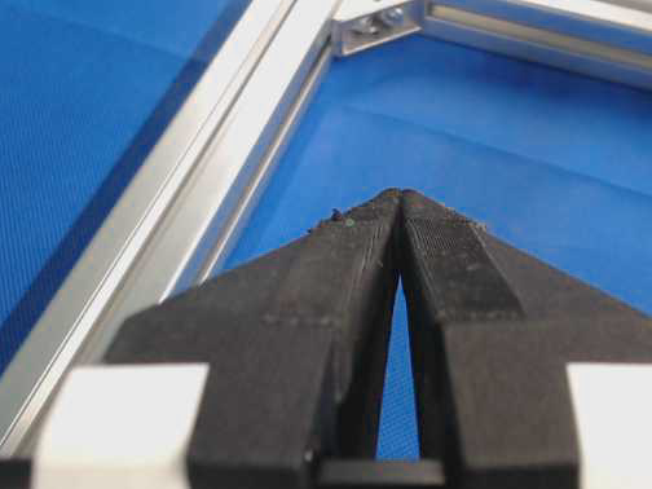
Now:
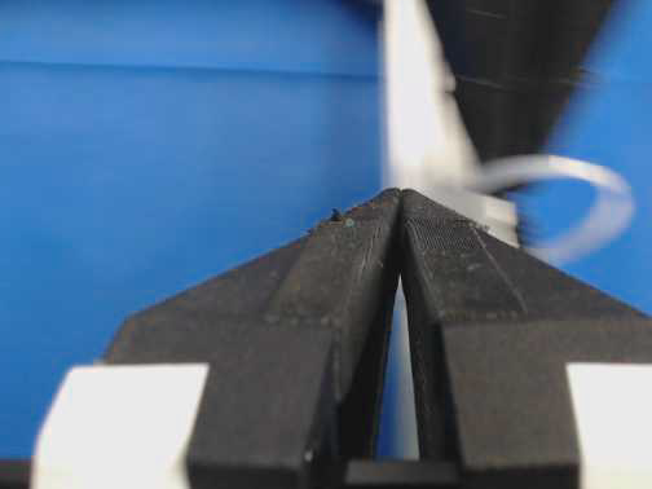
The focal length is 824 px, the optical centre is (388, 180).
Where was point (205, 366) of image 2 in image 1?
on the gripper
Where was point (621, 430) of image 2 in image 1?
on the gripper
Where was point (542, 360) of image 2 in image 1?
on the gripper
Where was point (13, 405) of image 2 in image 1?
out of view
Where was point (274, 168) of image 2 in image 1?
out of view
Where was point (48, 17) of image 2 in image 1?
[610, 138]
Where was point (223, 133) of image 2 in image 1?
out of view
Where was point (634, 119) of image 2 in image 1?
out of view
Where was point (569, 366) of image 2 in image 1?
on the gripper
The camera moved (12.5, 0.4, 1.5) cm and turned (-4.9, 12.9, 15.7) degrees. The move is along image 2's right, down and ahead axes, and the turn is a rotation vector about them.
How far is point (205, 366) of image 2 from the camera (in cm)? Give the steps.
Same point in image 1: it moves with the camera, so can't triangulate
Depth by eye ≈ 7.1 cm
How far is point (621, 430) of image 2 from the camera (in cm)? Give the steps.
Same point in image 1: it moves with the camera, so can't triangulate
Depth by eye ≈ 6.4 cm
